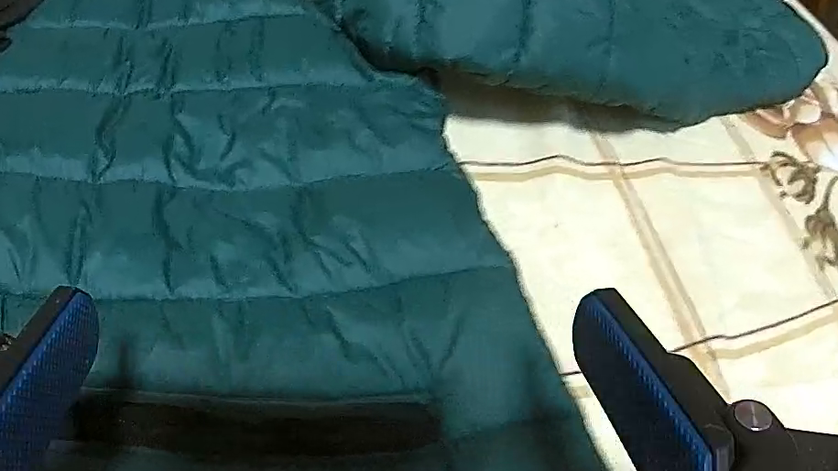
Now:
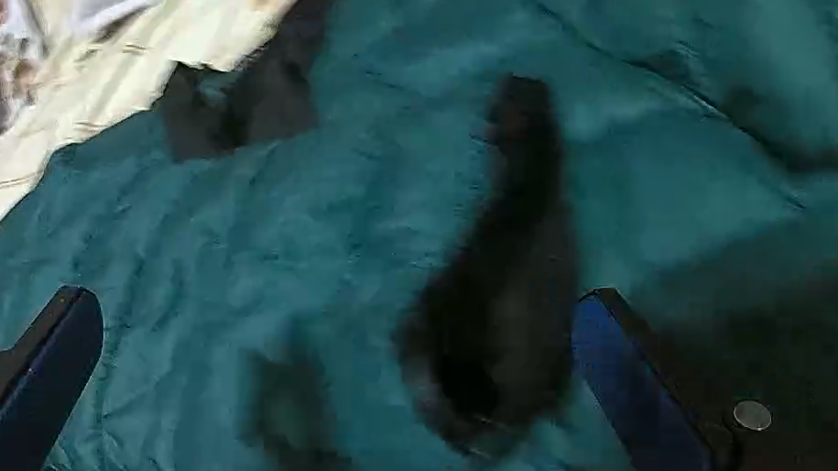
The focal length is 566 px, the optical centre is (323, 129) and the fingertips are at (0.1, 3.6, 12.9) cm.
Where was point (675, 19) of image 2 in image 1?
out of view
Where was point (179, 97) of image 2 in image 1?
out of view
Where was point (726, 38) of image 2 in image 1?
out of view
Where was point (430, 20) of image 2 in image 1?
out of view
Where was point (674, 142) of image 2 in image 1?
[302, 29]
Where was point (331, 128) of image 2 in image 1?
out of view
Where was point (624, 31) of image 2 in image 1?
out of view
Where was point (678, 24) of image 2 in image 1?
out of view
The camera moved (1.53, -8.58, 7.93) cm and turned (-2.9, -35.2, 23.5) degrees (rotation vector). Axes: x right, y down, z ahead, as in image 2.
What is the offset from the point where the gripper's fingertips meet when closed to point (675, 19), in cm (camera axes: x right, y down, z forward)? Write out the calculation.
Match in image 1: out of view, so can't triangulate
Depth by eye ≈ 15.0 cm
Right of the camera ≈ 11.0 cm
Down from the camera ≈ -3.4 cm
Offset = (right, down, depth) - fingertips = (11.0, -3.4, 15.0) - (0.1, 3.6, 12.9) = (10.9, -7.0, 2.1) cm
Would closing now pinch that exact spot? no
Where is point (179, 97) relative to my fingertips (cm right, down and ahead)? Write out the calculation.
Match in image 1: out of view, so can't triangulate
Depth by eye ≈ 35.1 cm
Right of the camera ≈ -9.2 cm
Down from the camera ≈ -2.0 cm
Offset = (right, down, depth) - fingertips = (-9.2, -2.0, 35.1) - (0.1, 3.6, 12.9) = (-9.3, -5.6, 22.2) cm
Would closing now pinch that exact spot? no
